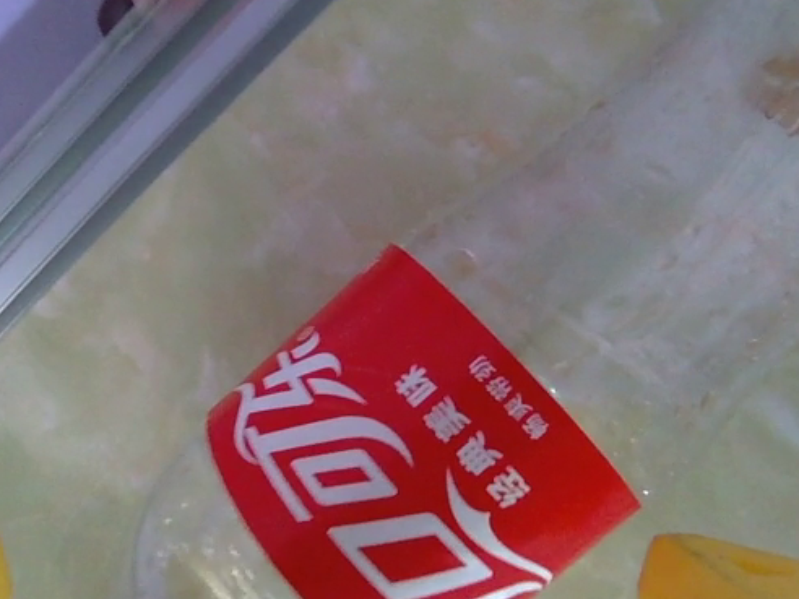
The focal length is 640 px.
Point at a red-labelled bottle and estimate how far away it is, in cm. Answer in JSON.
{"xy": [429, 474], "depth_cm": 8.8}
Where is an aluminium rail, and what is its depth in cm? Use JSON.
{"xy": [41, 213], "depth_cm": 18.0}
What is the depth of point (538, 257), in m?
0.097
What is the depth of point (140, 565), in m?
0.108
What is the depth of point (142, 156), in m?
0.168
